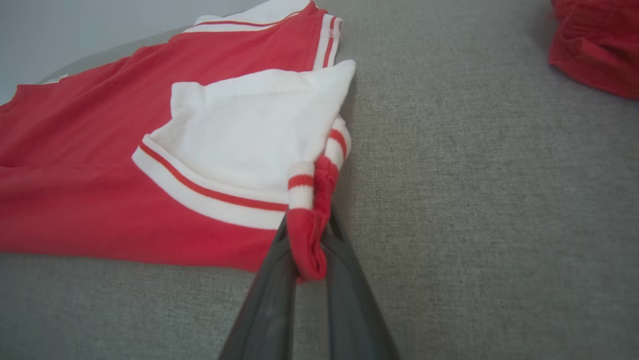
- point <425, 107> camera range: 12.8 cm.
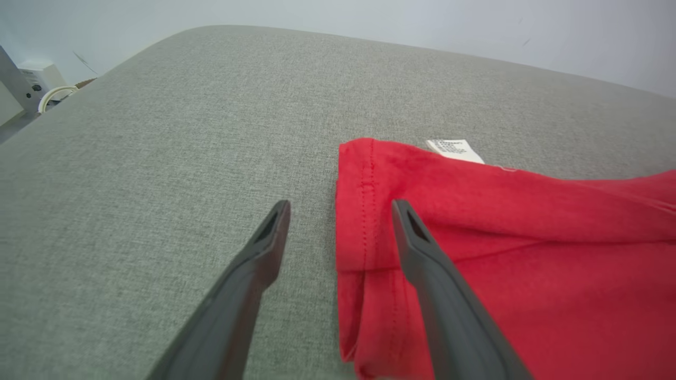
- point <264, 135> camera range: 18.3 cm.
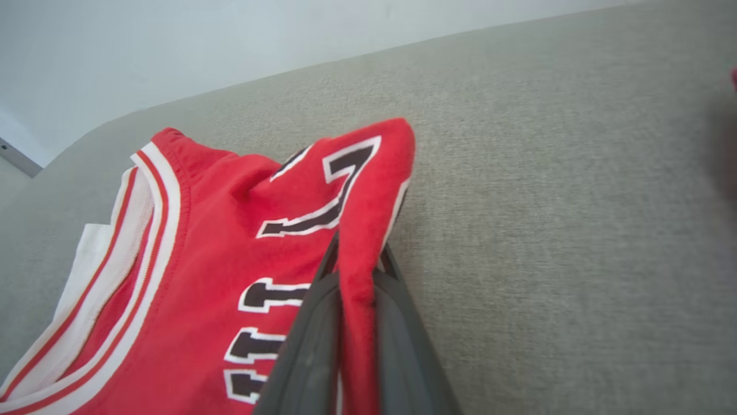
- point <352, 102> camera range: 20.5 cm.
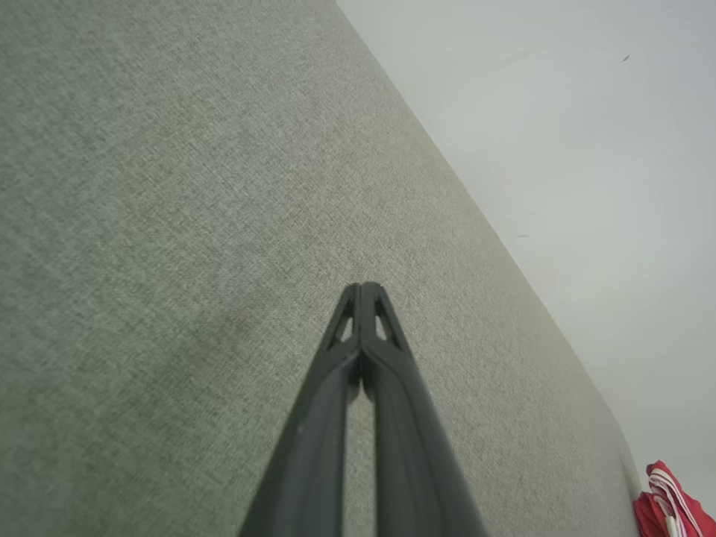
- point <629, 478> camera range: 45.5 cm.
